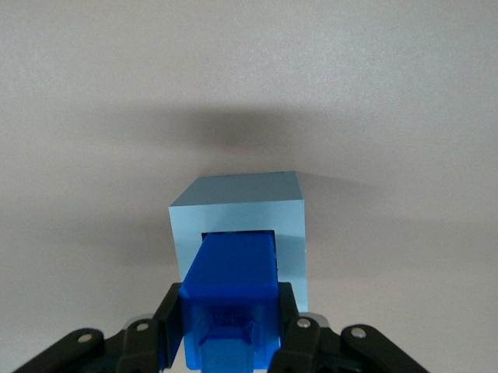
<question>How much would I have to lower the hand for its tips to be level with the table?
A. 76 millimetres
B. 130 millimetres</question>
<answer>B</answer>
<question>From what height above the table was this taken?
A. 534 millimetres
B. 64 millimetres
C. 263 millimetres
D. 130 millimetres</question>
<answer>C</answer>
